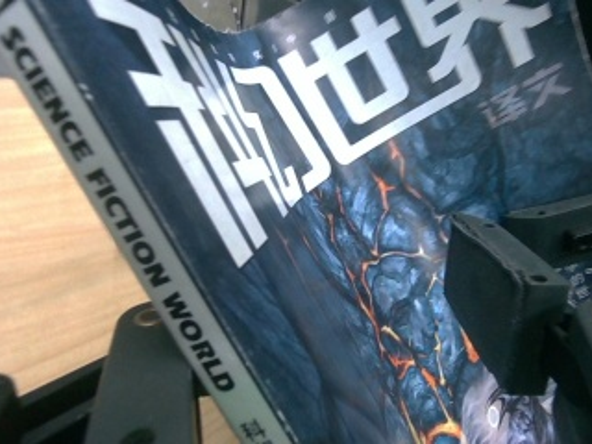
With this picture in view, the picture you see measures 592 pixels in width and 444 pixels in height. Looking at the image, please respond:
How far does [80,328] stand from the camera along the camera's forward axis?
21.4 cm

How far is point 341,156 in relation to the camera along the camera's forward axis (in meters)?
0.16

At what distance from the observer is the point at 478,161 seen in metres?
0.15

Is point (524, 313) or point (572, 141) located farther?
point (572, 141)

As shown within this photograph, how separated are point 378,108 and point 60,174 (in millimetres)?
262

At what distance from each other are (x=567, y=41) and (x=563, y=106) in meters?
0.02

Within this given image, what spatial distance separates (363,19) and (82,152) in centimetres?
12.0

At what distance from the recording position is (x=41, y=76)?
0.222 ft

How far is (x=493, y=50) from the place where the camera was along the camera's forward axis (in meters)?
0.14

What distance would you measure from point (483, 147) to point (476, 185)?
0.01 meters

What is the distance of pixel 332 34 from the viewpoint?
0.15m

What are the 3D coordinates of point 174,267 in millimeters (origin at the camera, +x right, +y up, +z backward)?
(-19, -7, -63)

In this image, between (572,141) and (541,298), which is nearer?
(541,298)

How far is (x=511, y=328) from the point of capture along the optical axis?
0.07 metres

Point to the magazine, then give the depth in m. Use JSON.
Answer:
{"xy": [341, 185], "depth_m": 0.158}

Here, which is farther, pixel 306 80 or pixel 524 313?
pixel 306 80

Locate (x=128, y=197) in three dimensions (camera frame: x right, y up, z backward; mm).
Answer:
(-29, 4, -72)

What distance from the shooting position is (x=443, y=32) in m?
0.15
